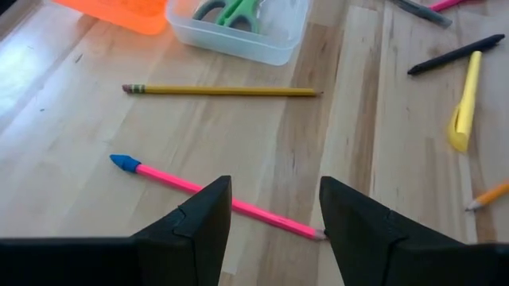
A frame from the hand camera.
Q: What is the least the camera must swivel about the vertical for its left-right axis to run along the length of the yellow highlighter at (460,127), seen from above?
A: roughly 62°
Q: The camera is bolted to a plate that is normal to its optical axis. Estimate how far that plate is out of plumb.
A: roughly 63°
